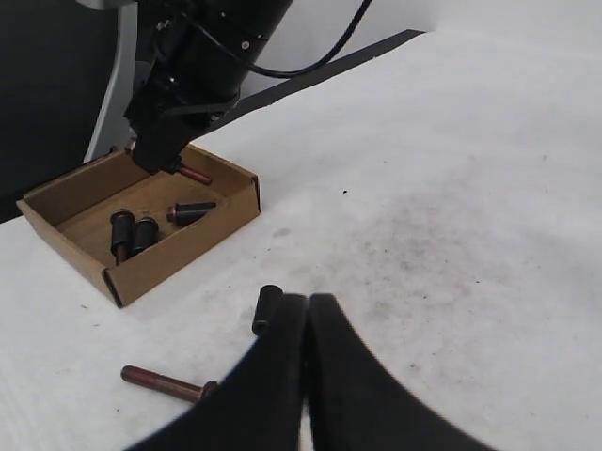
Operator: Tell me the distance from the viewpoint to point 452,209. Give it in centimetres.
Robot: ~41.3 centimetres
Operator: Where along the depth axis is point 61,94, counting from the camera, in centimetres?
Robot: ~69.9 centimetres
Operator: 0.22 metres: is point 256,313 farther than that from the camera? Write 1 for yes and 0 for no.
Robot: 1
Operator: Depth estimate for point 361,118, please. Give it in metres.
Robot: ~0.579 metres
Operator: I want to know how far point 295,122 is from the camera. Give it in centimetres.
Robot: ~58.8 centimetres
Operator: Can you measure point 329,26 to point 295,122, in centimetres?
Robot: ~49.8 centimetres
